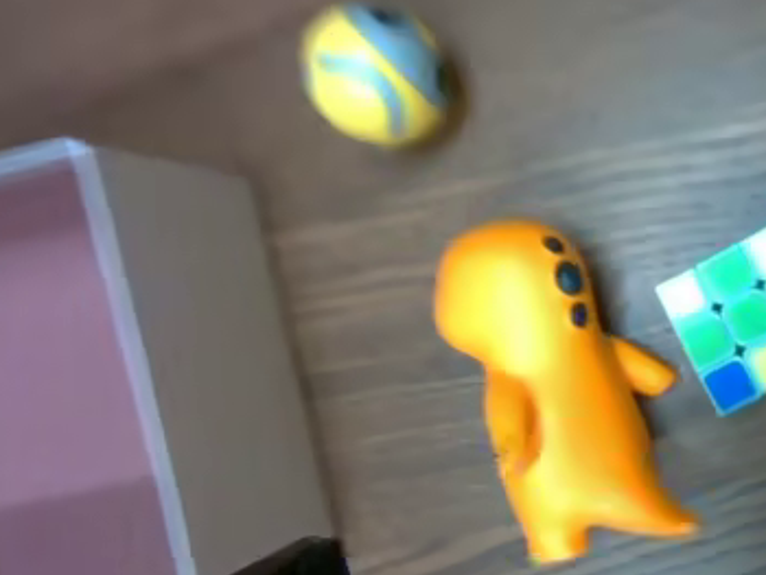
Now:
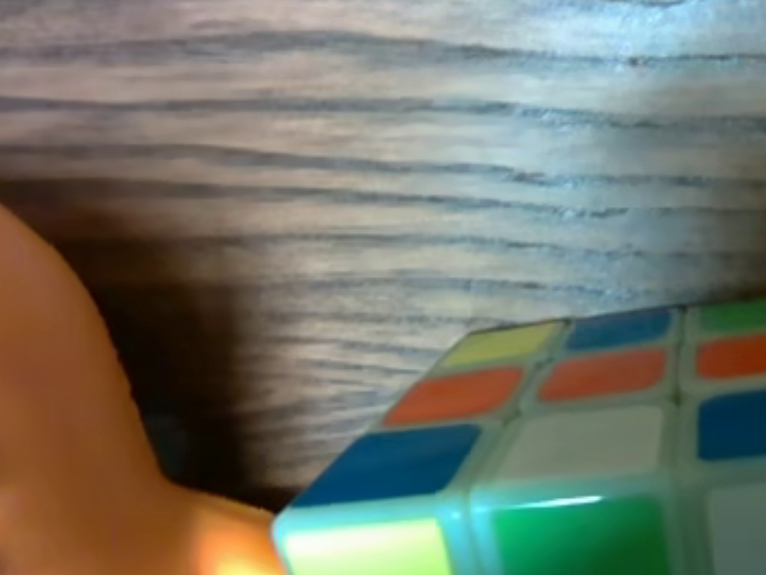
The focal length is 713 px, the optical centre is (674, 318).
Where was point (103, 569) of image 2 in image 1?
[600, 331]
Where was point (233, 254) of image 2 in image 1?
[602, 253]
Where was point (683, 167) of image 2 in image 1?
[754, 192]
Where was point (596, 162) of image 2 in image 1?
[724, 196]
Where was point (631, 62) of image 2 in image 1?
[731, 162]
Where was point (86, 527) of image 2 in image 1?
[595, 316]
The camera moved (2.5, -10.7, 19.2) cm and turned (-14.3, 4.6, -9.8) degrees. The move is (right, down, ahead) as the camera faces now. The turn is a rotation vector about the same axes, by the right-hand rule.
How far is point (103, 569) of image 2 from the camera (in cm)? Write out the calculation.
In image 1: (600, 331)
Lens distortion: small
Without the rotation = (600, 331) rotated by (14.3, -4.6, 9.8) degrees = (553, 131)
Disparity in x = 553 - 103 = 450 px
Pixels from centre = 553 - 674 = -121 px
Depth = (focal length * move right - pixels from centre * move ahead) / disparity = (713 * 2.5 - (-121) * 19.2) / 450 = (1782.5 - (-2323.2)) / 450 = 4105.7 / 450 = 9.1 cm
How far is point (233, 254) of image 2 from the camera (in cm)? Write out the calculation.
In image 1: (602, 253)
Lens distortion: small
Without the rotation = (602, 253) rotated by (14.3, -4.6, 9.8) degrees = (567, 47)
Disparity in x = 567 - 233 = 334 px
Pixels from centre = 567 - 674 = -107 px
Depth = (focal length * move right - pixels from centre * move ahead) / disparity = (713 * 2.5 - (-107) * 19.2) / 334 = (1782.5 - (-2054.4)) / 334 = 3836.9 / 334 = 11.5 cm
